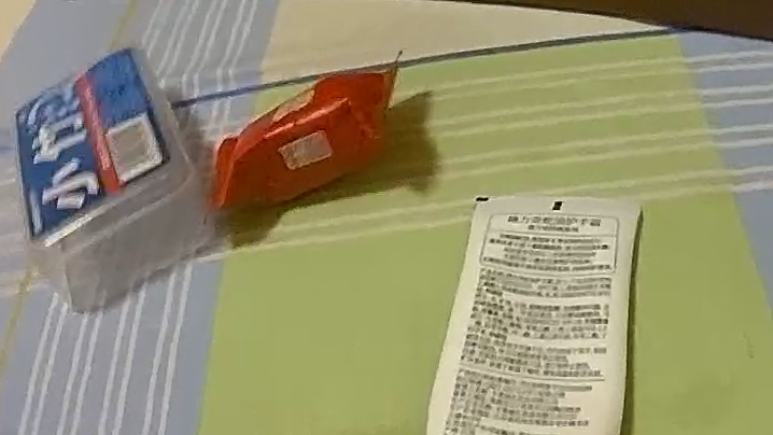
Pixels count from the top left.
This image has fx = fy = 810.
Q: Copying the photo's arrangement of the blue label at x=89, y=132 and the red packet at x=329, y=128 onto a shelf, which side would the red packet at x=329, y=128 occupy, left or right? Return JSON.
A: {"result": "right"}
Q: Seen from the camera, does reaching the red packet at x=329, y=128 from its left put the hand between the white tube at x=526, y=405 and the red packet at x=329, y=128? Return JSON.
A: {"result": "no"}
Q: In the camera view, does sliding the blue label at x=89, y=132 away from the white tube at x=526, y=405 mean moving it left or right? Return JSON.
A: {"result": "left"}
